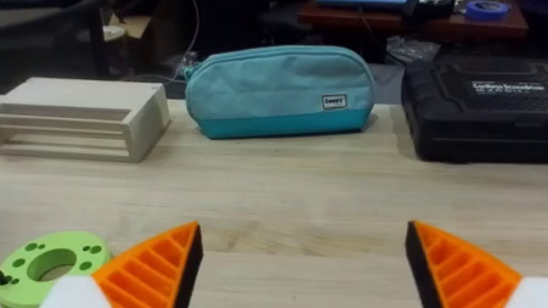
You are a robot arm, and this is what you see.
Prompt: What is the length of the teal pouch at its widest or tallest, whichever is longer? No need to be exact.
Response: The maximum extent of the teal pouch is roughly 237 millimeters.

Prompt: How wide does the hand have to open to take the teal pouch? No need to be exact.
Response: The real-world width of the teal pouch is close to 106 millimeters.

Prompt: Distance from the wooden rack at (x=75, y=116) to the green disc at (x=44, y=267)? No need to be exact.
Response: A string stretched from the green disc to the wooden rack would measure 226 millimeters.

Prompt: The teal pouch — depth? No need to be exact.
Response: The depth of the teal pouch is 544 millimeters.

